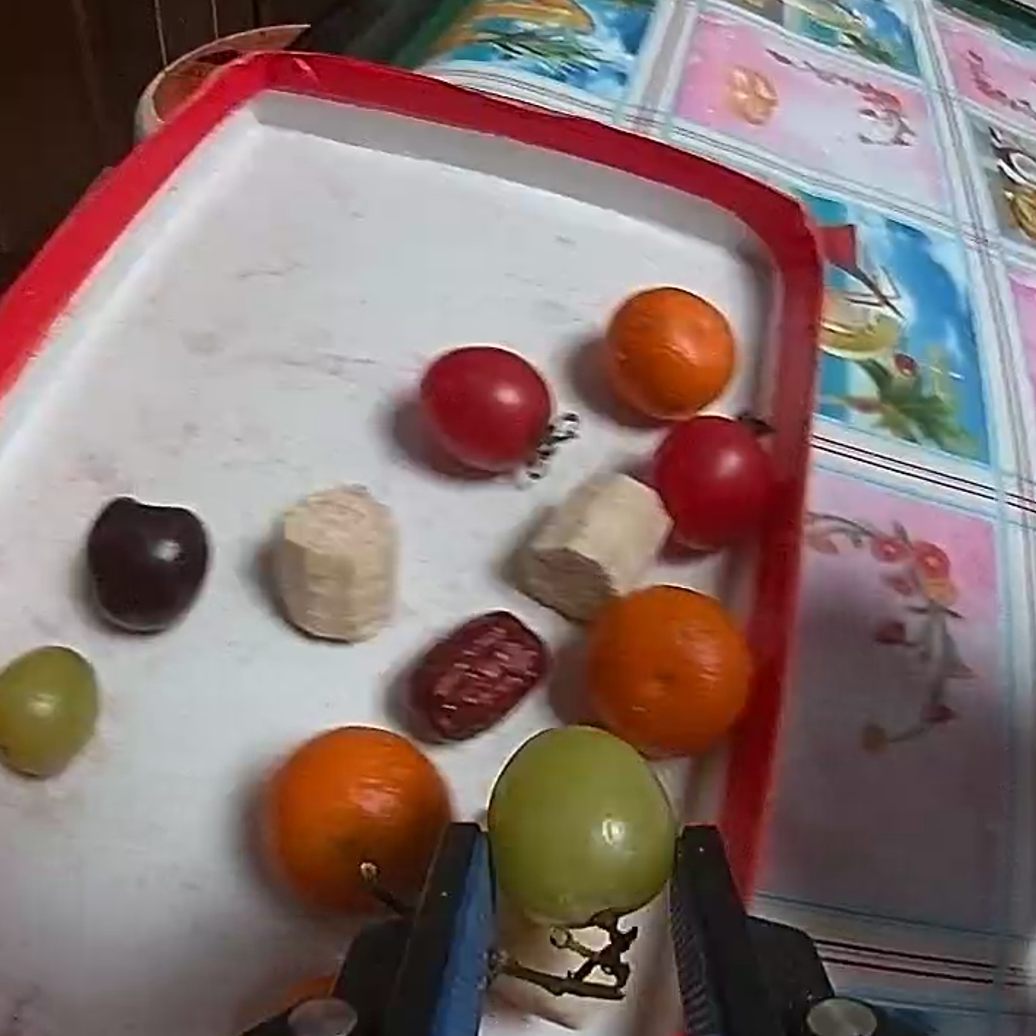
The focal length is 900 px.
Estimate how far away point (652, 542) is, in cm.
20.4
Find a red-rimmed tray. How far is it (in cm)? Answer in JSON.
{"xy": [222, 339], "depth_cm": 22.5}
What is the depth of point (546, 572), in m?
0.202
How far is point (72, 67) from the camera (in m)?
0.922
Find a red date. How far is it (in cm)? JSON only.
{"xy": [489, 661], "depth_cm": 18.3}
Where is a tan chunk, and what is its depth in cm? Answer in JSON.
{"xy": [336, 543], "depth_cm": 17.9}
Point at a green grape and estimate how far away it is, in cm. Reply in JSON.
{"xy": [578, 819], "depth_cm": 11.5}
